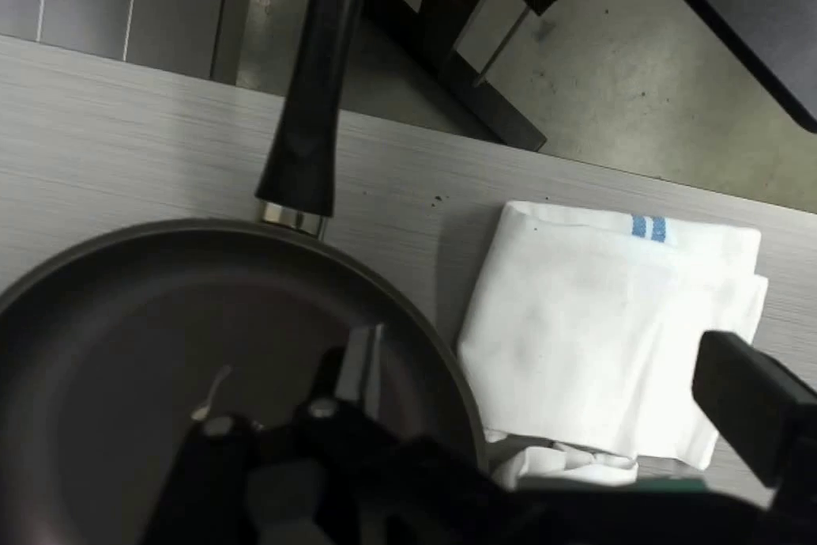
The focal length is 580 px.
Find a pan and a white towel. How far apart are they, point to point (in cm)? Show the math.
Pan: at (181, 317), depth ≈ 36.8 cm
White towel: at (605, 287), depth ≈ 38.4 cm
Offset in the image plane ≈ 27.5 cm
Depth offset = 38.4 − 36.8 = 1.6 cm
Straight-line distance = √(offset in the image plane² + depth offset²) = √(27.5² + 1.6²) = 27.5 cm
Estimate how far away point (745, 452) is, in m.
0.136
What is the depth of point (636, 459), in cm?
41.1
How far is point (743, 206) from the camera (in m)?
0.403
